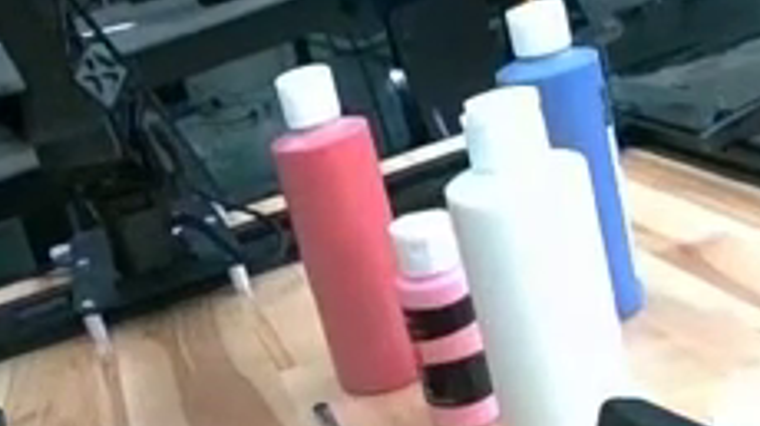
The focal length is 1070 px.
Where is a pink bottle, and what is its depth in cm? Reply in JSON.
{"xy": [325, 163], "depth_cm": 51.2}
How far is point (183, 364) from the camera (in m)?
0.662
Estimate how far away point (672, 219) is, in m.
0.647
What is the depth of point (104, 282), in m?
0.786
